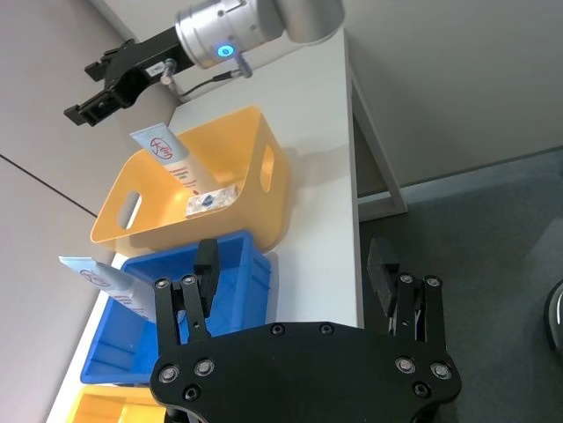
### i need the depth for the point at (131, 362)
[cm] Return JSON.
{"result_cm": 49.6}

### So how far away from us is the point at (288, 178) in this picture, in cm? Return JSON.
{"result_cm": 55.0}

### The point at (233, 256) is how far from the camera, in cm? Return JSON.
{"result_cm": 46.5}

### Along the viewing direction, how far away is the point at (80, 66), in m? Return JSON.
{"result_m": 0.721}

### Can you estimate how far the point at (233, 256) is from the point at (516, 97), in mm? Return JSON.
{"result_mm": 772}

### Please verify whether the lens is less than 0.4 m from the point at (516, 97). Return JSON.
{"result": false}

